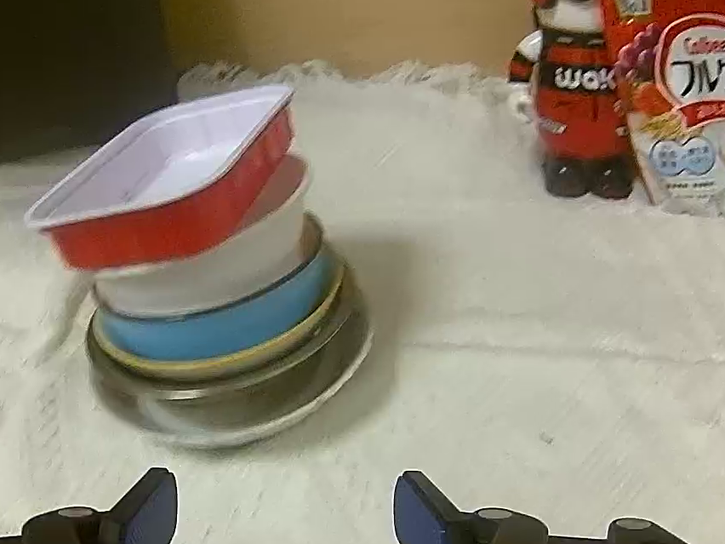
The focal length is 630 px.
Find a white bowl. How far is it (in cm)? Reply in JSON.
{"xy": [263, 252], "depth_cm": 31.6}
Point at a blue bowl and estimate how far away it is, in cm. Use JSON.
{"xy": [267, 313], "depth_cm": 32.5}
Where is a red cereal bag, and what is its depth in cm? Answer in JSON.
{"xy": [688, 14], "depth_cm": 40.5}
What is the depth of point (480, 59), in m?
0.597
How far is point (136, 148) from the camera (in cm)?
38.4
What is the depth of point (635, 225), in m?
0.479
